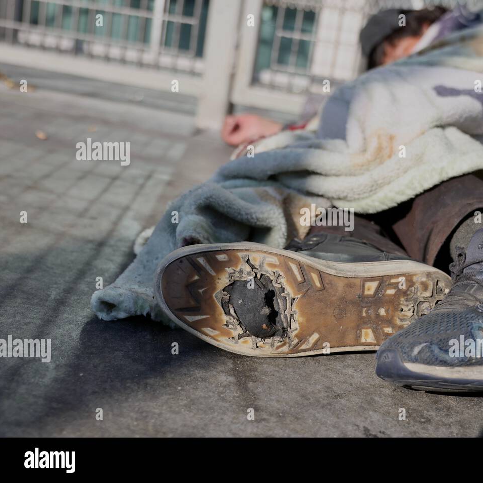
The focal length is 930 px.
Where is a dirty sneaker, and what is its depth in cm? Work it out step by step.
Pixel: (296, 294)
Opposite edges: (157, 294), (443, 294)
Size in the image = 443 - 157 = 286 px
Actual size: about 27.9 cm
Depth = focal length * actual size / size in the image = 930 * 27.9 / 286 = 90.7 cm
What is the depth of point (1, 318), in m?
0.916
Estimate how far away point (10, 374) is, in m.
0.826
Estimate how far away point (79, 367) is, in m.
0.855
